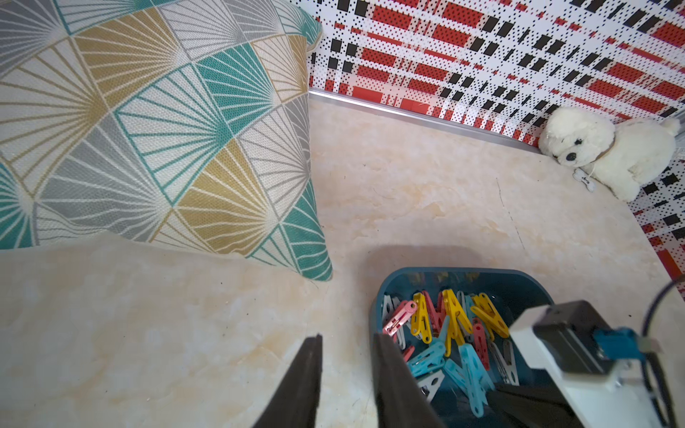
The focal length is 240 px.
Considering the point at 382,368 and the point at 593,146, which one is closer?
the point at 382,368

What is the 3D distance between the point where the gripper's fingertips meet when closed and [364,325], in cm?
23.1

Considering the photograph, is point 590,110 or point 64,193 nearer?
point 64,193

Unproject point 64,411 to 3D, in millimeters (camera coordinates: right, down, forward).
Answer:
(-254, 169, 216)

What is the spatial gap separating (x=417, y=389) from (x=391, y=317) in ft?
0.810

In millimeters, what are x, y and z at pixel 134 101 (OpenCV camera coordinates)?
(-160, -77, 181)

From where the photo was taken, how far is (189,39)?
0.221 meters

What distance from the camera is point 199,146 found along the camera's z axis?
7.51 inches

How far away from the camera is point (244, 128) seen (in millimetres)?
211

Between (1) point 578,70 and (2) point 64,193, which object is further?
(1) point 578,70

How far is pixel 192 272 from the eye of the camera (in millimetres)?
290

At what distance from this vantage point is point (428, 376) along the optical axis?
28.4cm

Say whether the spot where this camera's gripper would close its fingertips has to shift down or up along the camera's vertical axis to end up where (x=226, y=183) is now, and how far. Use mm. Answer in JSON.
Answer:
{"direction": "up", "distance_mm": 72}

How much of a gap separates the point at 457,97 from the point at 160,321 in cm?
64.9

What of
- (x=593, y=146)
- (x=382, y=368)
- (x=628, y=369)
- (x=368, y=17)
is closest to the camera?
(x=382, y=368)

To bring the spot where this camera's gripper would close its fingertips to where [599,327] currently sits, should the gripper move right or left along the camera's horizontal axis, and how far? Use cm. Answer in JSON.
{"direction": "right", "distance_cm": 16.0}

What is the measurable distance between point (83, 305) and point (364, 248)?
32.3 cm

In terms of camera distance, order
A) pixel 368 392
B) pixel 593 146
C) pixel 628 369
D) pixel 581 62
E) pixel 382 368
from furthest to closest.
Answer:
1. pixel 593 146
2. pixel 581 62
3. pixel 368 392
4. pixel 628 369
5. pixel 382 368

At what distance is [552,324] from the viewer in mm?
154

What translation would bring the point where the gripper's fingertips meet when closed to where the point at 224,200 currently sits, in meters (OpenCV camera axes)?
(-0.099, -0.059, 0.101)

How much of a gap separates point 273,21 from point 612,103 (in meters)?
0.714

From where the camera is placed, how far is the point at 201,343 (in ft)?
0.858

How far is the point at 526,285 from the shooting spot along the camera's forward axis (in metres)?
0.321

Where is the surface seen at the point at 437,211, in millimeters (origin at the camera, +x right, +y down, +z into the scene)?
(161, 1, 422)

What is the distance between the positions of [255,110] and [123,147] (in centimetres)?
10.3

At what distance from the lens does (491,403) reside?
0.239 meters

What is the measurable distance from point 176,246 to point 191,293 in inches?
3.84
